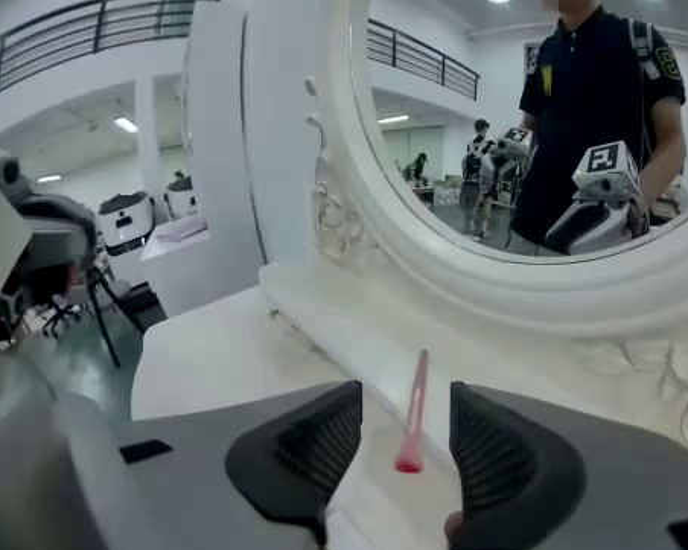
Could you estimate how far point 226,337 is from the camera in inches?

about 16.9 in

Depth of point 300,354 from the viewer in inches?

about 14.6 in

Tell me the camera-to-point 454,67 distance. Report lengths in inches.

about 128.8 in

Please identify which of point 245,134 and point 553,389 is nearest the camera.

point 553,389

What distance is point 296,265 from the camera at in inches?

about 17.9 in

